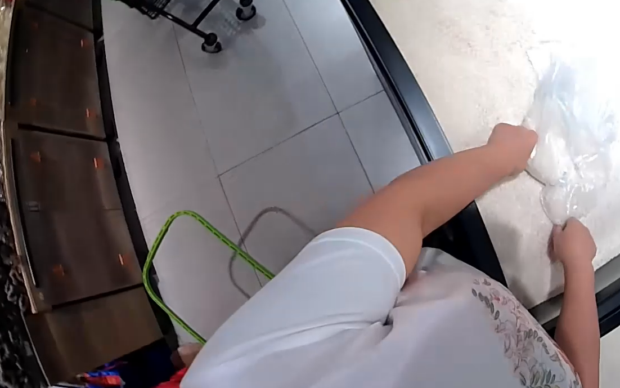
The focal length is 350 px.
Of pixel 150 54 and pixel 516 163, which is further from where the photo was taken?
pixel 150 54

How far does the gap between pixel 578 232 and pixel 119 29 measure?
7.393 ft

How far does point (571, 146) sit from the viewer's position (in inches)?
17.60

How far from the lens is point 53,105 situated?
4.141ft

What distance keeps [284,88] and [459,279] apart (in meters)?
1.257

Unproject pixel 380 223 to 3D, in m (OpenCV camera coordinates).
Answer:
(0.061, 0.026, 0.298)

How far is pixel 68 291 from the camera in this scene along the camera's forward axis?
1082mm

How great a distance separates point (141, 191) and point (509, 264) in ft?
5.491

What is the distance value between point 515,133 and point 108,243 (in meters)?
1.611

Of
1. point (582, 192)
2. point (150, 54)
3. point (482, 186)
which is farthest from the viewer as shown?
point (150, 54)

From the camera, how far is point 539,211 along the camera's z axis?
0.503 m

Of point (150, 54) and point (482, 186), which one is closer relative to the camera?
point (482, 186)

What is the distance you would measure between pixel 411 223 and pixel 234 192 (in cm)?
122.5

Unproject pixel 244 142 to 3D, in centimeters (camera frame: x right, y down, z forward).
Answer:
(-27.4, -21.4, 142.1)

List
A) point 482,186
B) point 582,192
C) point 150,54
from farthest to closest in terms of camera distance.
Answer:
point 150,54, point 582,192, point 482,186

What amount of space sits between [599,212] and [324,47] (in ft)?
3.819

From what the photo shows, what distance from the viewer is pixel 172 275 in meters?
1.621

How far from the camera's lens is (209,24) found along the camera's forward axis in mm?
1476

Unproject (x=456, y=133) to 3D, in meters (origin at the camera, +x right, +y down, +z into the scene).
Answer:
(0.250, -0.101, 0.549)

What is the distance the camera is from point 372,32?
46.5 centimetres

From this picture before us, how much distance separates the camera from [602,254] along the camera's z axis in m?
0.452

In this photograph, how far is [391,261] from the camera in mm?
250
